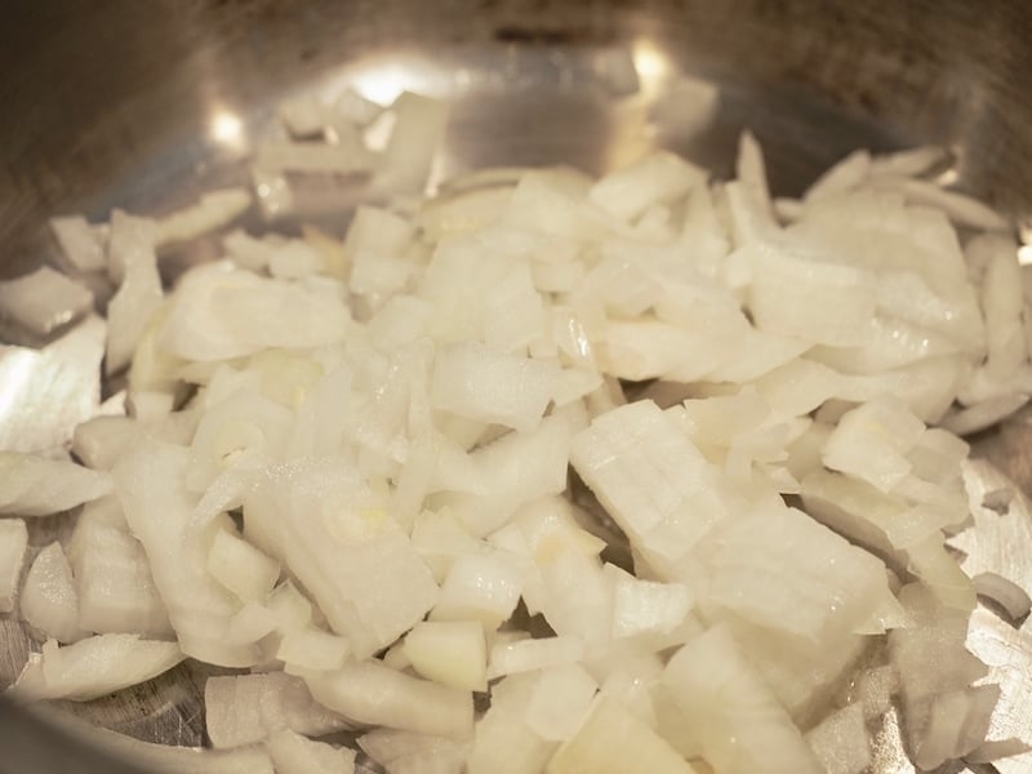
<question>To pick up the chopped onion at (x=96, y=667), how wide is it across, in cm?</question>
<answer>0.7 centimeters.</answer>
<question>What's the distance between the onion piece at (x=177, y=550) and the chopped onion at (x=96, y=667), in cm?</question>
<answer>1.6 centimeters.</answer>
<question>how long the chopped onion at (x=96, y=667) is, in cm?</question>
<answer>1.9 centimeters.</answer>
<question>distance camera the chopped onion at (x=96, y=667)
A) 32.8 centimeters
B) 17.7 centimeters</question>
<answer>B</answer>
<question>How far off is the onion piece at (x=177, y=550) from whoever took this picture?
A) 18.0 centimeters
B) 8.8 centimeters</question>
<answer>A</answer>
